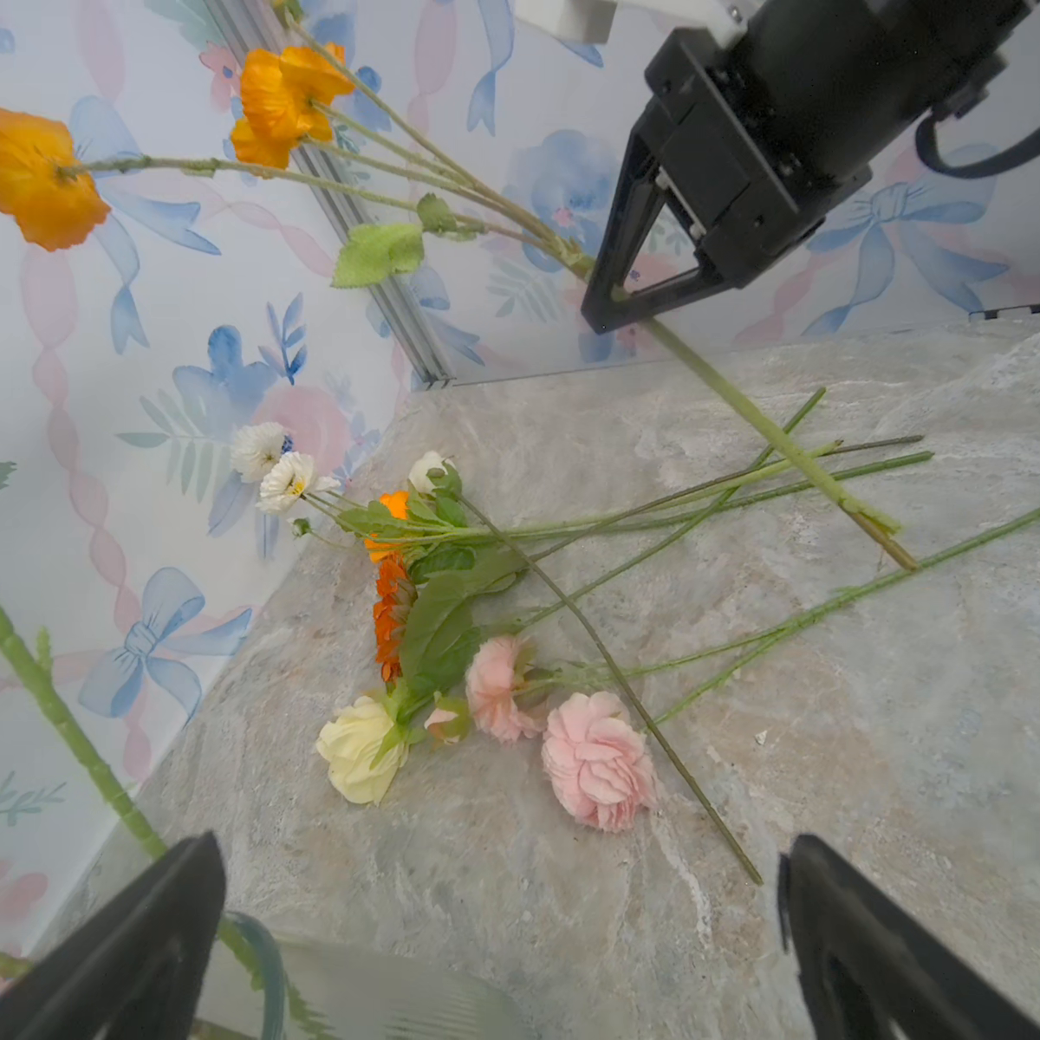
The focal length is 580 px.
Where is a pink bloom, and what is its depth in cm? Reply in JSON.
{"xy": [595, 760], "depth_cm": 33.4}
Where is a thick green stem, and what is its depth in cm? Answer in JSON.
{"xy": [503, 539], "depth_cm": 53.4}
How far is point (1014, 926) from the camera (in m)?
0.260
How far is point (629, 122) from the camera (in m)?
0.549
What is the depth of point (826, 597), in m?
0.389
